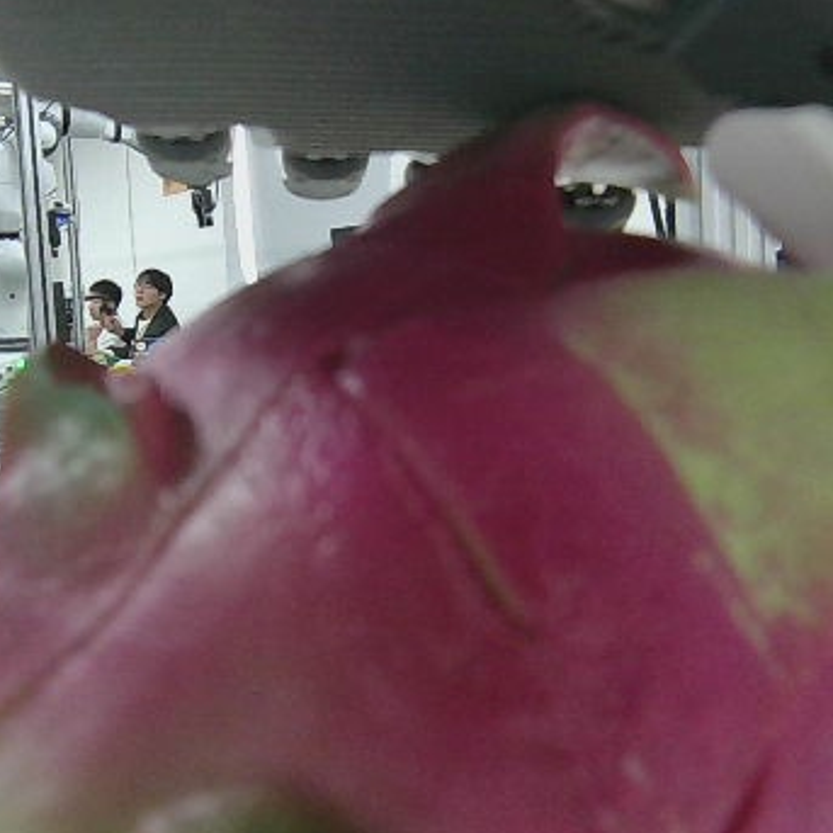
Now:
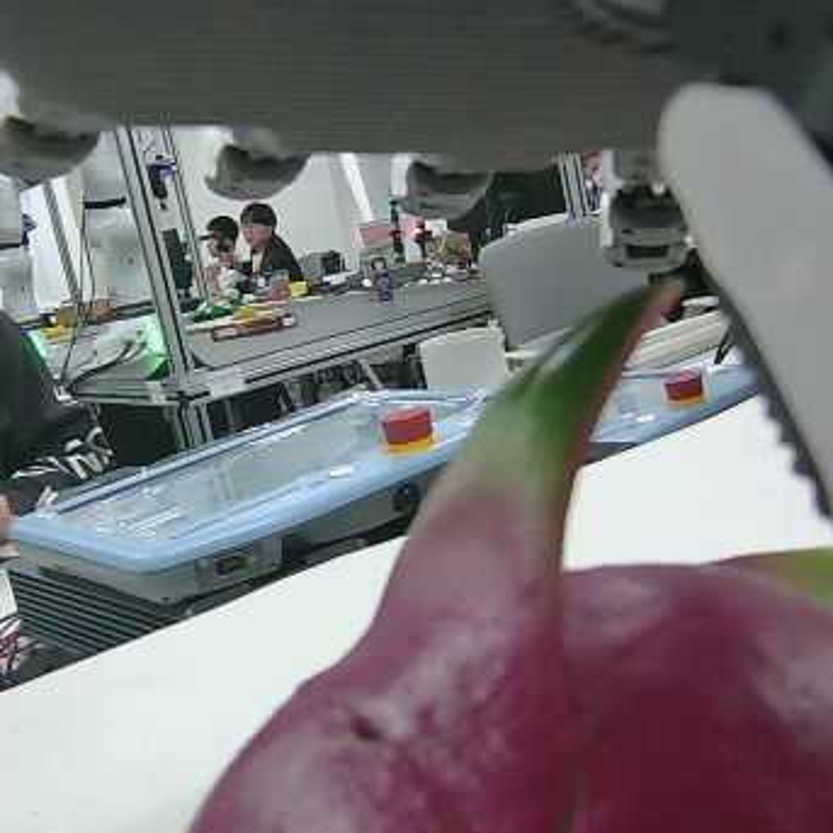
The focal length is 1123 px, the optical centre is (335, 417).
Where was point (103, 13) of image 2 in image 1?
on the gripper
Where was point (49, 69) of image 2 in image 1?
on the gripper
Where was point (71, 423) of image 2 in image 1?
out of view
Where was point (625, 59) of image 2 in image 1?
on the gripper
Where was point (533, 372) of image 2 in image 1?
moved
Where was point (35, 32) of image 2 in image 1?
on the gripper
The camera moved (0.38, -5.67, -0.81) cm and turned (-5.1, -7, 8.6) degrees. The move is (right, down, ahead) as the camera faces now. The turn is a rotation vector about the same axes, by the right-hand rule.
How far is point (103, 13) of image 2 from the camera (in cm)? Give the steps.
Match in image 1: it moves with the camera, so can't triangulate
Estimated depth ~ 8.8 cm
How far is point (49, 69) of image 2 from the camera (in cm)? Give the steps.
Match in image 1: it moves with the camera, so can't triangulate
Estimated depth ~ 9.4 cm
